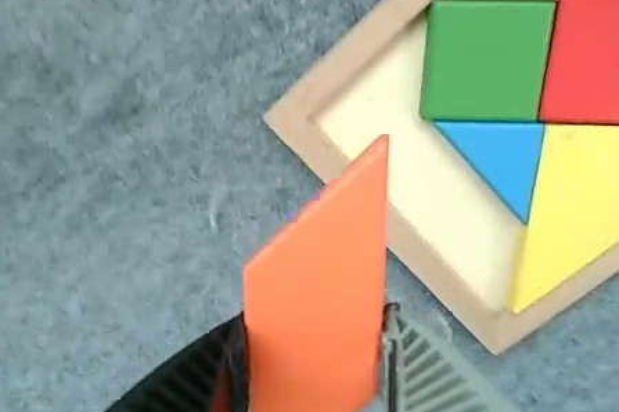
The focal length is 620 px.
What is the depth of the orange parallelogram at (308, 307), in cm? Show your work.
Real size ≈ 2.9 cm
Endpoints: (242, 306), (383, 309)
Apparent size = sqrt((383 - 242)^2 + (309 - 306)^2) = 141 px
Distance = focal length * real size / apparent size = 620 * 2.9 / 141 = 12.8 cm
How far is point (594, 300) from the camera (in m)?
0.22
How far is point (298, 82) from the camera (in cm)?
19.2
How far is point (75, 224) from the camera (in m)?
0.22
